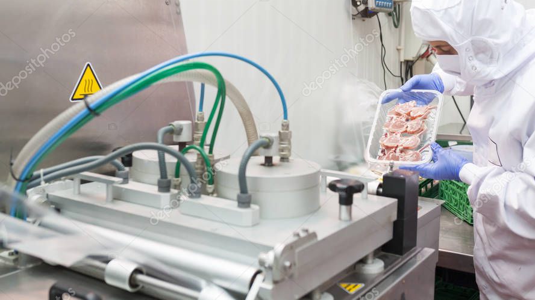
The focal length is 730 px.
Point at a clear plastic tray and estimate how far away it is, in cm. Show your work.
Pixel: (423, 136)
Edge pixels: (370, 168), (436, 91)
Size in the image = √((436 − 370)² + (168 − 91)²) = 101 px
True size ≈ 25.2 cm
Distance = focal length × true size ÷ size in the image = 730 × 25.2 ÷ 101 = 182.1 cm
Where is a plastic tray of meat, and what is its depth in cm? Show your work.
Pixel: (403, 130)
Edge pixels: (374, 169), (432, 90)
Size in the image = √((432 − 374)² + (169 − 90)²) = 98 px
True size ≈ 23.8 cm
Distance = focal length × true size ÷ size in the image = 730 × 23.8 ÷ 98 = 177.3 cm
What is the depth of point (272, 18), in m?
1.892
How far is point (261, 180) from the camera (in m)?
0.974
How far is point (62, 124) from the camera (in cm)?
92.1
